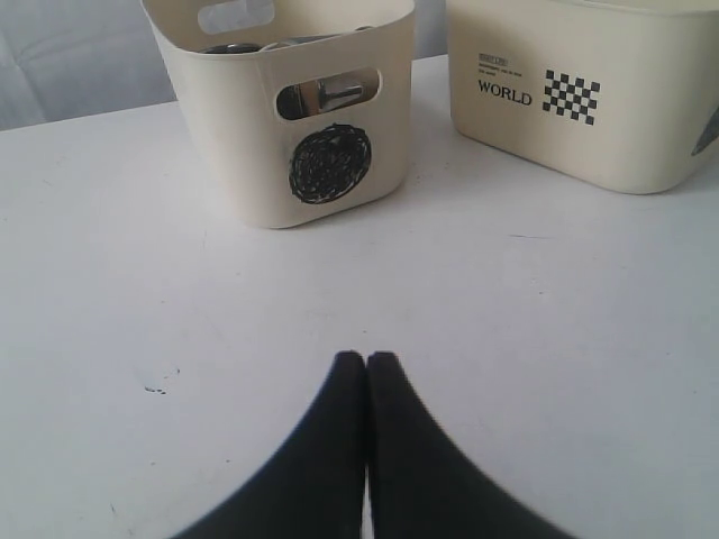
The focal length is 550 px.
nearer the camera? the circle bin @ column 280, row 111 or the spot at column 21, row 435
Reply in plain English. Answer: The spot at column 21, row 435, I think.
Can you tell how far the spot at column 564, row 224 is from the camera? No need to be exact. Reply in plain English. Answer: About 0.42 m.
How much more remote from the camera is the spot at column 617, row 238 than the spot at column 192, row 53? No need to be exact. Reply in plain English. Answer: I'd say 0.06 m.
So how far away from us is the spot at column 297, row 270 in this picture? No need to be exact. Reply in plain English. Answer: It's about 0.39 m away.
